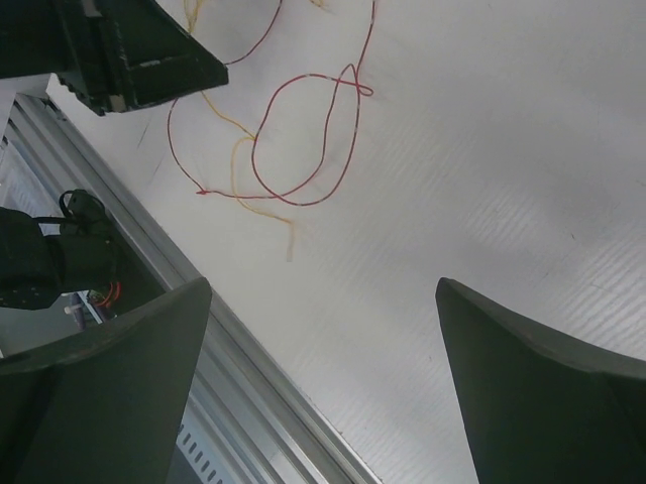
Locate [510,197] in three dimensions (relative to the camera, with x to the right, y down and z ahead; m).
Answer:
(0.116, -0.028, 0.251)

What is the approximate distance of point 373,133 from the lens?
296 mm

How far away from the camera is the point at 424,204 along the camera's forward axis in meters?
0.278

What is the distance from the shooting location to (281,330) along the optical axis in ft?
1.117

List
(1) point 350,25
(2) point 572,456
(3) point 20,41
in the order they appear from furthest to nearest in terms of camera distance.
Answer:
1. (1) point 350,25
2. (3) point 20,41
3. (2) point 572,456

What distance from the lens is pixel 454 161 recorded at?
0.878ft

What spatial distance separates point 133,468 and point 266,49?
0.334 meters

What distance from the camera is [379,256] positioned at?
295 millimetres

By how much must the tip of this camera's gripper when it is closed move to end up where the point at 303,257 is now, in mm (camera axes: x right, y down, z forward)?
(-20, -4, 178)

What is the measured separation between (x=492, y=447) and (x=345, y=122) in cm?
25.5

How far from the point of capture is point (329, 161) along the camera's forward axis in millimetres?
314

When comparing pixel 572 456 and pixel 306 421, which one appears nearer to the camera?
pixel 572 456

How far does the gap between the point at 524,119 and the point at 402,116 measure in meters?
0.081

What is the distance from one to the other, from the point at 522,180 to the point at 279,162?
0.626ft

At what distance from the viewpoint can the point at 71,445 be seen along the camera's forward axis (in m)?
0.069

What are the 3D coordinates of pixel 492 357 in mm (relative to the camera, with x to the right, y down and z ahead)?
(42, 30, 101)

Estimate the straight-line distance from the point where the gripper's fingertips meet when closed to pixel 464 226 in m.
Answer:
0.151

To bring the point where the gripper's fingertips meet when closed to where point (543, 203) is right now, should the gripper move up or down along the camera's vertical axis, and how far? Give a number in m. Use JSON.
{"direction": "up", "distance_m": 0.041}

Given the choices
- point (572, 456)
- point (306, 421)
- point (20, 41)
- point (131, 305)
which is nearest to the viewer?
point (572, 456)

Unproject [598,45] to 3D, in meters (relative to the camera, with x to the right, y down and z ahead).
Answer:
(0.156, -0.113, 0.227)

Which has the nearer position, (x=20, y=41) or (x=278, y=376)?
(x=20, y=41)

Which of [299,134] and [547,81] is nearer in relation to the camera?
[547,81]

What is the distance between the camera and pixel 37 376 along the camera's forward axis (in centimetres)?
6.1

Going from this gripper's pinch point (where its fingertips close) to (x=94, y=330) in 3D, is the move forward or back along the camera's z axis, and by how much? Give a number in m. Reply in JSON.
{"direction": "back", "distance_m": 0.057}

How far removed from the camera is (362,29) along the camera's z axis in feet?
0.980

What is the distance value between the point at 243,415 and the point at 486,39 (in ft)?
1.202

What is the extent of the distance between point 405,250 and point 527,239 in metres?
0.080
